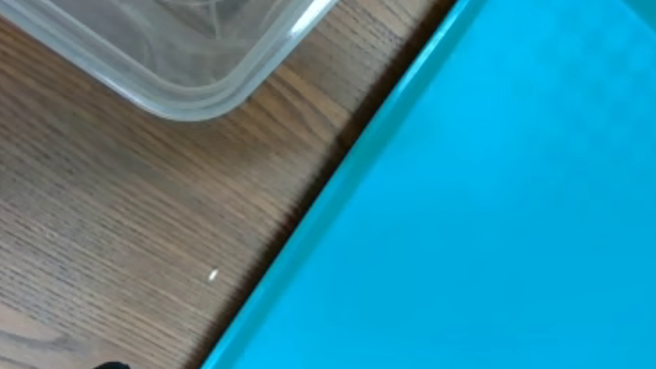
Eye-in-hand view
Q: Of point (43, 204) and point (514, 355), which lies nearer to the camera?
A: point (43, 204)
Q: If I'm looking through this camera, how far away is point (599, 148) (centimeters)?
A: 28.2
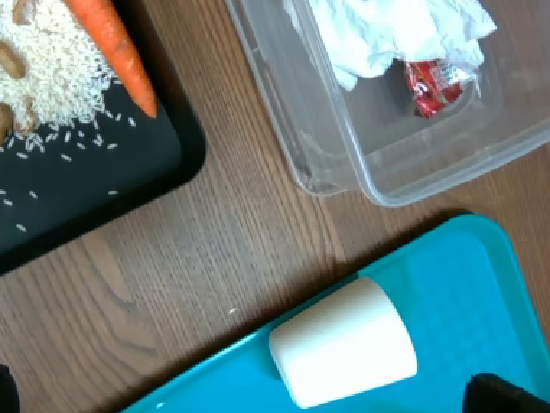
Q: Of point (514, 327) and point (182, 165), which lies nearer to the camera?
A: point (182, 165)
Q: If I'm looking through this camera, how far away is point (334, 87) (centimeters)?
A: 26.4
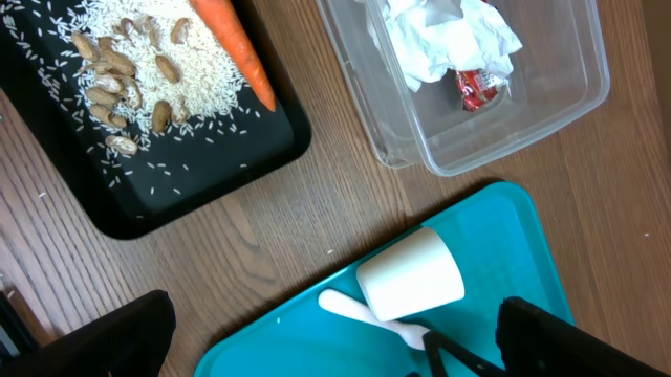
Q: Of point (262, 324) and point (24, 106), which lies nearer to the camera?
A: point (24, 106)
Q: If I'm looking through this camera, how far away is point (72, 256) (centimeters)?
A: 29.4
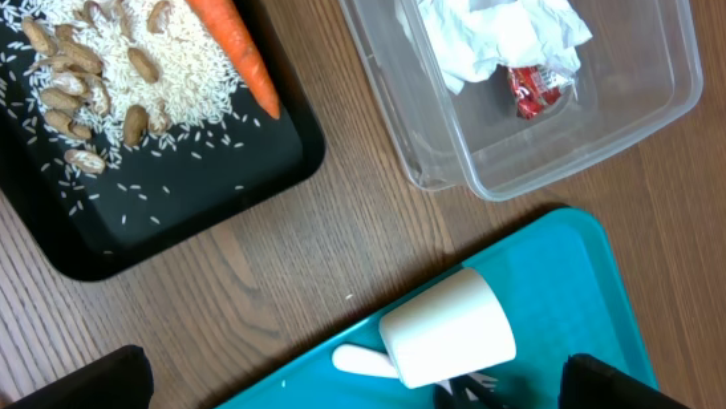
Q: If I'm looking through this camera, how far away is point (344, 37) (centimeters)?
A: 33.3
